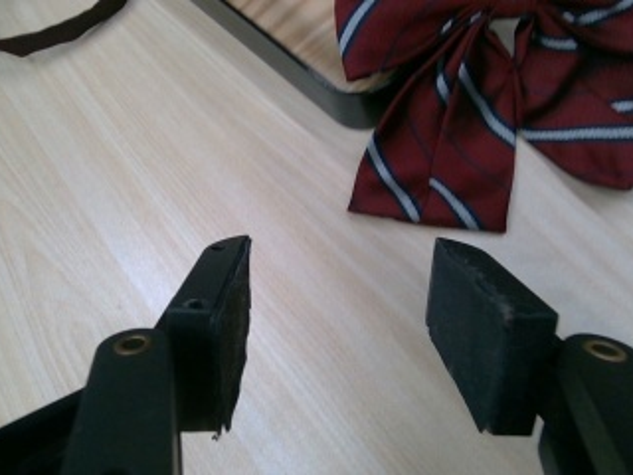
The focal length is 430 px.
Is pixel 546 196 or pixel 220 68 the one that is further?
pixel 220 68

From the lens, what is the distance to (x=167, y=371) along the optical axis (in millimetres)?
61

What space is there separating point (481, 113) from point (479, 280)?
0.420 ft

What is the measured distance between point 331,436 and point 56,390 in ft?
0.427

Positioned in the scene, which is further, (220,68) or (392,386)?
(220,68)

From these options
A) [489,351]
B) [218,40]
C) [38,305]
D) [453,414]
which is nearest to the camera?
[489,351]

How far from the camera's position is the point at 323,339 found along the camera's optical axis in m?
0.178

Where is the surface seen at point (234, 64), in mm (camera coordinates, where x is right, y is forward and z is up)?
(-44, 226, 92)

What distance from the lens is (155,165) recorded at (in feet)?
0.714

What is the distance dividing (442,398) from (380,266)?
2.20 inches

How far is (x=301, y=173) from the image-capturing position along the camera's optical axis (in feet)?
0.659

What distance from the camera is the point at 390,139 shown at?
187 millimetres

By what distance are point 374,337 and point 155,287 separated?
10.4cm

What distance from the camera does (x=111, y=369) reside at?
6.1 centimetres

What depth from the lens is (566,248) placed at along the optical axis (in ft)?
0.559

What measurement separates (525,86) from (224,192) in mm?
139

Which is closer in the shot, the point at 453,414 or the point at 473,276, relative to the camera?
the point at 473,276

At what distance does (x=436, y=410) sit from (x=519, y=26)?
6.02 inches

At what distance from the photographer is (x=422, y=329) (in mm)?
172

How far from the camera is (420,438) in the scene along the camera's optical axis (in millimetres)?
162

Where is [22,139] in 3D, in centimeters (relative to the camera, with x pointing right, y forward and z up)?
(-17.1, 24.2, 5.7)

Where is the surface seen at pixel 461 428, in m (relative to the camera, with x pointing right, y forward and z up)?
(0.053, 0.160, -0.070)

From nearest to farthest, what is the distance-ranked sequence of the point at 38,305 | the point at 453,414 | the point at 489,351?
the point at 489,351, the point at 453,414, the point at 38,305
